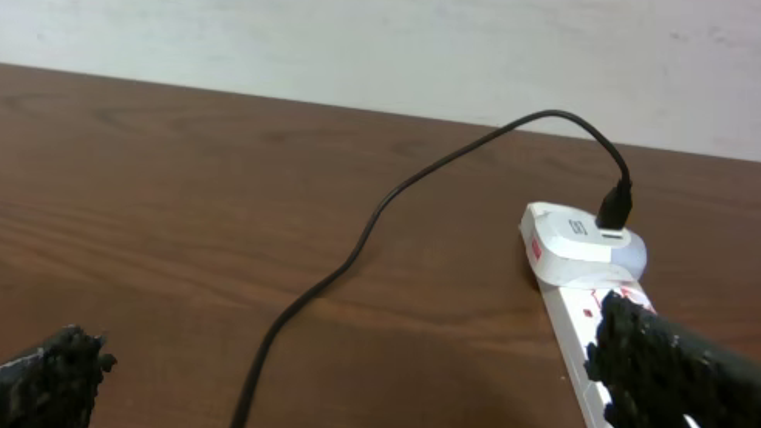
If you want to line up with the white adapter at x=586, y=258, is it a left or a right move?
That's right.

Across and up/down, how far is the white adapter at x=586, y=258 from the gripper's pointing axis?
Go 16.1 centimeters right and 10.6 centimeters down.

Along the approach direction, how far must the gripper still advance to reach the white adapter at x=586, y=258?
Approximately 19.5 centimeters.

